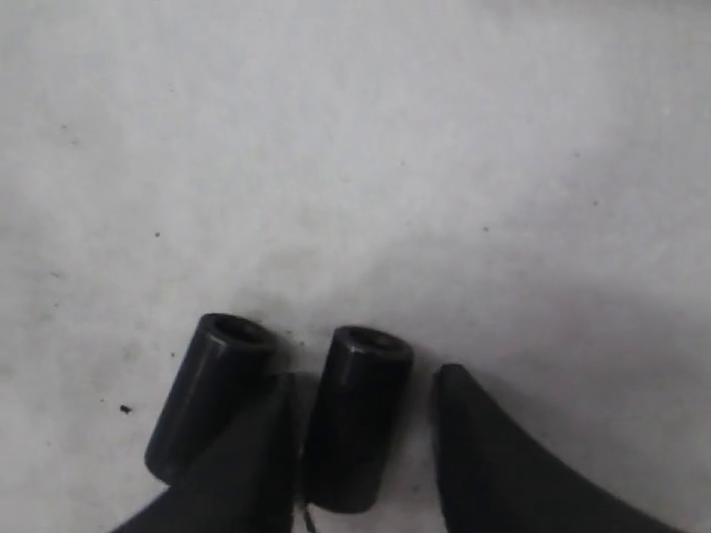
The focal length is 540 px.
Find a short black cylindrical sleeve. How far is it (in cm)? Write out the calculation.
Location: (356, 445)
Edges: (328, 509), (379, 331)
Apparent size = sqrt((379 - 328)**2 + (509 - 331)**2) = 185 px
True size ~ 3.9 cm
Depth = focal length * true size / apparent size = 540 * 3.9 / 185 = 11.4 cm
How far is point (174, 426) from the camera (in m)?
0.115
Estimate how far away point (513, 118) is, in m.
0.121
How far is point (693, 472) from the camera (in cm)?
12.2
